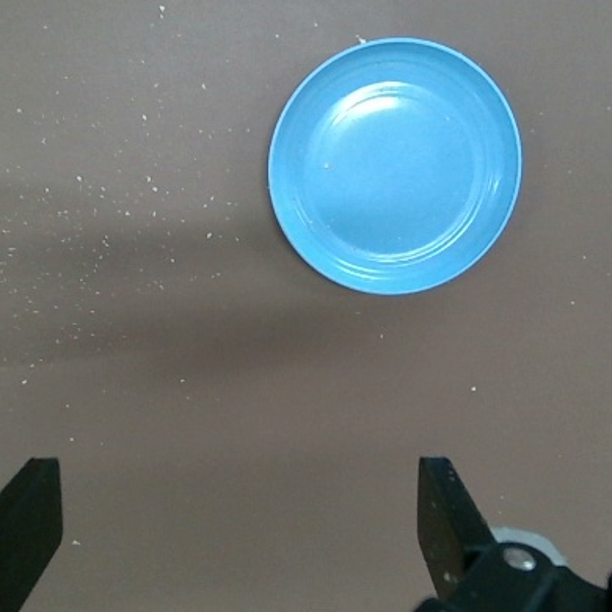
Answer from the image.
**Question:** Quick check: if the gripper pushes 0.71 m straight ahead, do the fingertips go beyond the blue plate located at <396, 165>?
**Answer:** Yes.

**Question:** Can you tell me which way the gripper should slide sideways to avoid the blue plate located at <396, 165>?
**Answer:** Left.

